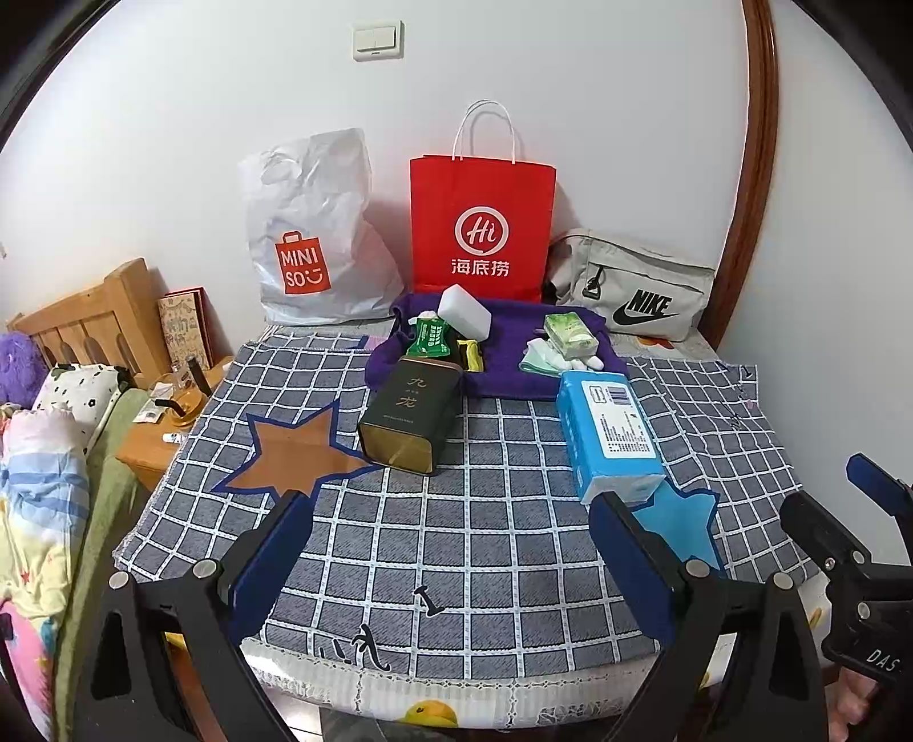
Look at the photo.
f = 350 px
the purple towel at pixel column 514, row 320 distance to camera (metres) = 0.591
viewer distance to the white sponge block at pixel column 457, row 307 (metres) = 0.476
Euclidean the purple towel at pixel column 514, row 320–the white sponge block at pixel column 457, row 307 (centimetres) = 15.3
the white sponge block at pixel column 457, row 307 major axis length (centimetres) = 9.0
